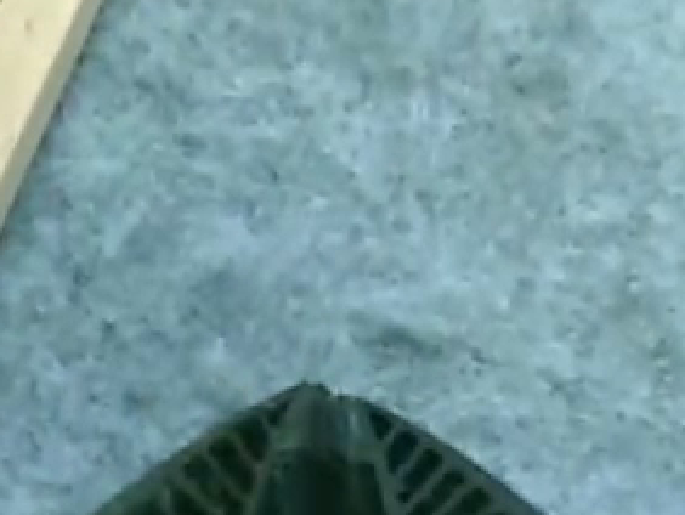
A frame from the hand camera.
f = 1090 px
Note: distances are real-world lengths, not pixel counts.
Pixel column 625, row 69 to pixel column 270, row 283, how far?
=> ~2.3 in
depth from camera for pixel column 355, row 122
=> About 5.8 in from the camera.
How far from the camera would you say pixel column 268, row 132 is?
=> Looks like 5.7 in.
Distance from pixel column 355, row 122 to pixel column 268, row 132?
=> Around 0.5 in.
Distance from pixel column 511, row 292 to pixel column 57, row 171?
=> I'd say 2.4 in.
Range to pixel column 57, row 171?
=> It's roughly 5.6 in from the lens.
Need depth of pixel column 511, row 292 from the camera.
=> The depth is 5.7 in.
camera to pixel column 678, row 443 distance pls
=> Depth: 5.7 in.
